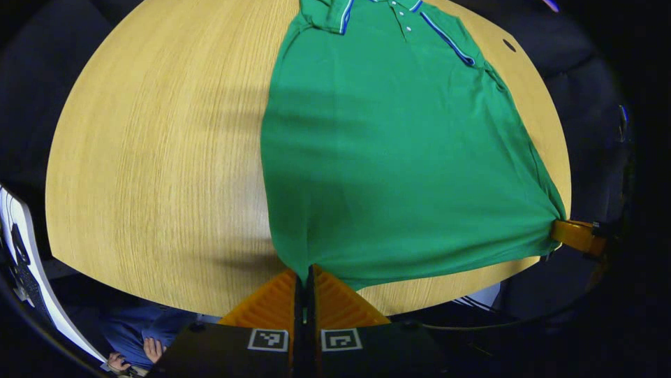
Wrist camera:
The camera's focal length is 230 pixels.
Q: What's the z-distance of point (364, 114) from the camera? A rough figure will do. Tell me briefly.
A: Point (364, 114) is at a depth of 213mm.
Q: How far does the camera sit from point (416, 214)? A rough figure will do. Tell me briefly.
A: The depth of point (416, 214) is 207mm.
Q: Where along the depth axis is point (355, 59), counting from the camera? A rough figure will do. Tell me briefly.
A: The z-distance from the camera to point (355, 59) is 219mm.
